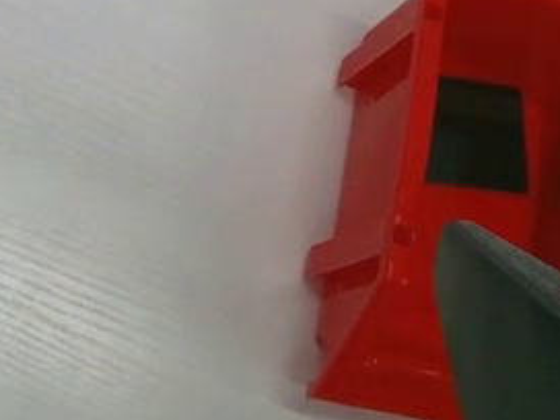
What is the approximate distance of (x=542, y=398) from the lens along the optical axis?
10.6cm

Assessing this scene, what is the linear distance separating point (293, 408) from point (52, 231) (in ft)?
0.40

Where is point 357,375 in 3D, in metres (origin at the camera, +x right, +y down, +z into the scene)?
(0.028, 0.062, 0.350)

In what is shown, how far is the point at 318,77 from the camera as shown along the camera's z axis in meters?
0.41

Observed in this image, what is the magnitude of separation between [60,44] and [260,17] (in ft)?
0.30

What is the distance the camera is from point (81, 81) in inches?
14.29

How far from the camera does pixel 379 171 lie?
0.35m

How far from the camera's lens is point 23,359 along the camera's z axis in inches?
13.17

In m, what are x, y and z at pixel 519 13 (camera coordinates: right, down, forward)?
(0.102, -0.085, 0.387)

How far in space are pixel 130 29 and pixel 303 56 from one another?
3.16 inches

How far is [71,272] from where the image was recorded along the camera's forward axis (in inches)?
13.66

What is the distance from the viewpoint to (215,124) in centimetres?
38.2

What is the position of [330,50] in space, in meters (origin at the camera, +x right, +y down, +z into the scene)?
(0.022, -0.074, 0.411)

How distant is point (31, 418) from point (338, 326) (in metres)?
0.12

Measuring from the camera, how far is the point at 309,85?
0.40m

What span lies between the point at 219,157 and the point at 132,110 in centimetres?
4.2

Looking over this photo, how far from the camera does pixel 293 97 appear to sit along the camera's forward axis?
0.40 meters

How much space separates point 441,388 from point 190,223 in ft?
0.39
